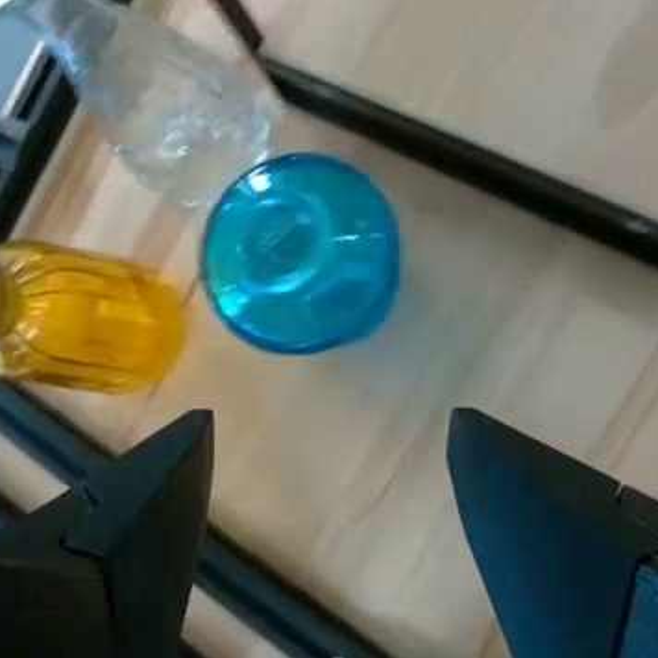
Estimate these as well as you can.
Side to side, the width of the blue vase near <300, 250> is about 66 millimeters.
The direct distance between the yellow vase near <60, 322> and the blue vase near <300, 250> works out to 97 millimeters.
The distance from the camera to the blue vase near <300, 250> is 187 millimeters.
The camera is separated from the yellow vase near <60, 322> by 221 millimeters.
